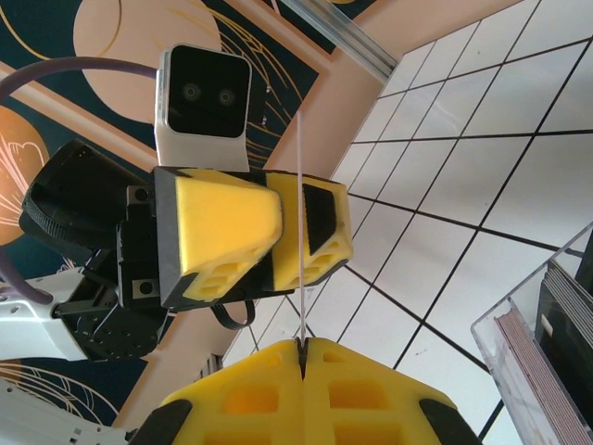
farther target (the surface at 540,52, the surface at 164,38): The surface at 164,38
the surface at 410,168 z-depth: 484 millimetres
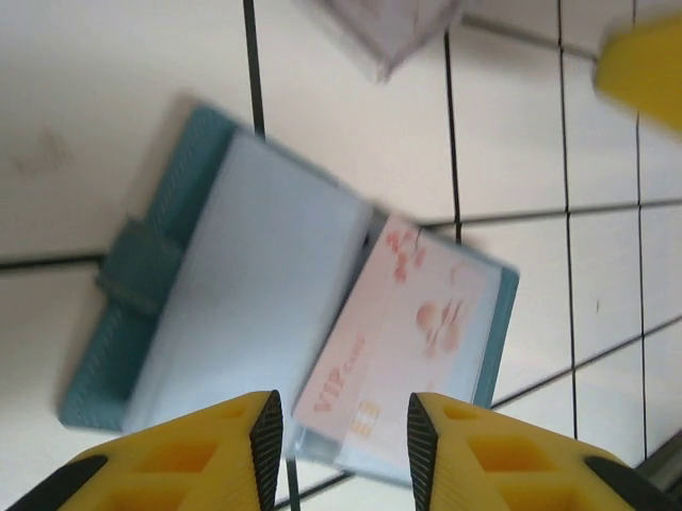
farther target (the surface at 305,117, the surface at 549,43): The surface at 549,43
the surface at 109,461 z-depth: 63 millimetres
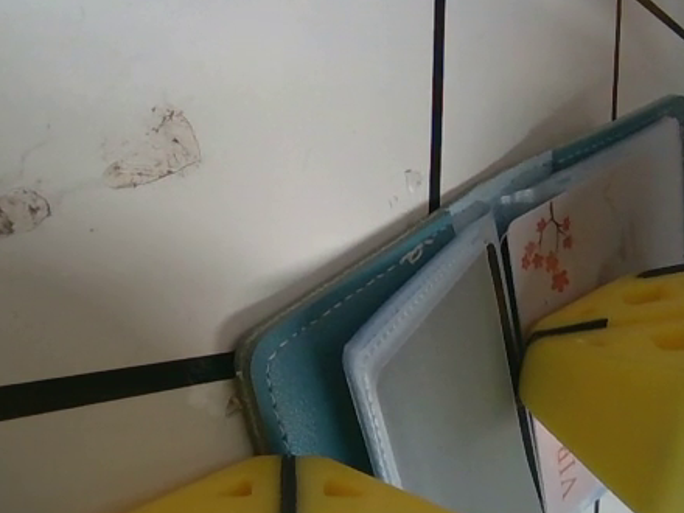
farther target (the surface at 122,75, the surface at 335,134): The surface at 335,134
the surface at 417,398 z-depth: 107 millimetres
